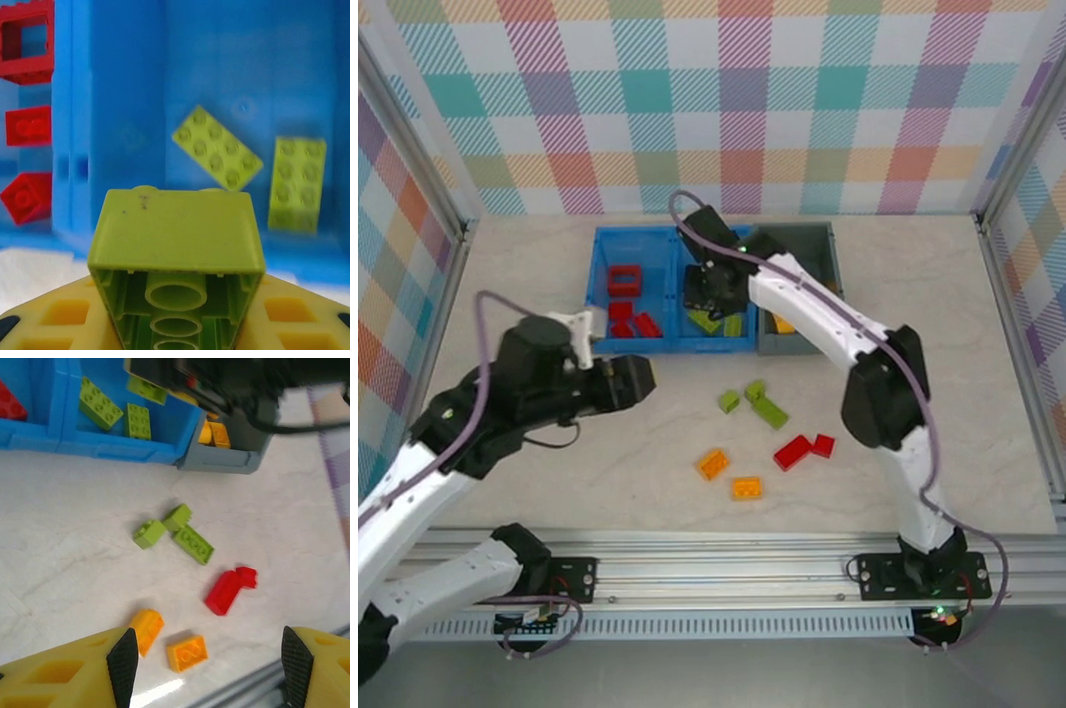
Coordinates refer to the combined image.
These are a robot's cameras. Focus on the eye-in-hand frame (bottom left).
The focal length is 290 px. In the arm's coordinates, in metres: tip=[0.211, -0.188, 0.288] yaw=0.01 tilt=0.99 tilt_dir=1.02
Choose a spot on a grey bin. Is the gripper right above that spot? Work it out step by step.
Grey bin: pixel (226, 460)
Spot straight below the gripper: (44, 636)
Offset right in the image ≈ 0.199 m
Offset up in the image ≈ 0.254 m
Image right, in the arm's axes = (cos(yaw), sin(yaw)) = (cos(0.01), sin(0.01)) = (1.000, 0.010)
Image up, in the arm's axes = (-sin(yaw), cos(yaw)) = (-0.010, 1.000)
Move = offset right × image right + offset up × image up = 0.199 × (1.000, 0.010) + 0.254 × (-0.010, 1.000) = (0.196, 0.256) m
Target = tip + move = (0.211, -0.188) + (0.196, 0.256) = (0.407, 0.068) m
Length of the move = √(0.196² + 0.256²) = 0.322 m
Lined up (within 0.02 m)? 0.322 ≥ 0.02, so no
